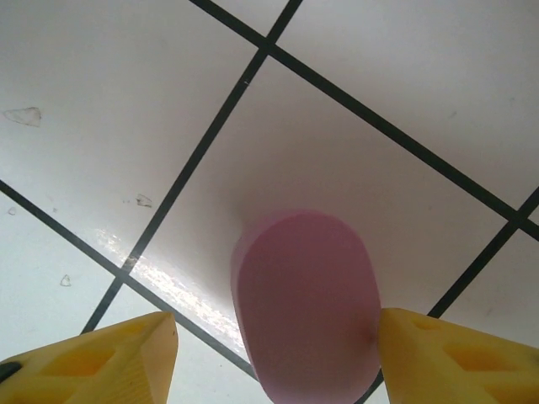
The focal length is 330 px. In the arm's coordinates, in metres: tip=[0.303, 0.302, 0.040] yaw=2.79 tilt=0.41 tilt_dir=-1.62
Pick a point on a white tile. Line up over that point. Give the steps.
White tile: at (448, 69)
Spot straight below the gripper: (276, 328)
Gap right in the picture ≈ 0.053 m
Gap up in the picture ≈ 0.075 m
Picture right, in the arm's axes = (cos(yaw), sin(yaw)) = (cos(2.79), sin(2.79)) = (-0.939, 0.344)
Picture up, in the arm's axes = (-sin(yaw), cos(yaw)) = (-0.344, -0.939)
Move = gap right * picture right + gap up * picture up = 0.053 * (-0.939, 0.344) + 0.075 * (-0.344, -0.939) = (-0.076, -0.052) m
New position = tip + move = (0.303, 0.302) + (-0.076, -0.052) = (0.227, 0.250) m
Distance to move = sqrt((-0.076)^2 + (-0.052)^2) = 0.092 m
Lined up before the move (within 0.02 m)? 0.092 >= 0.02, so no
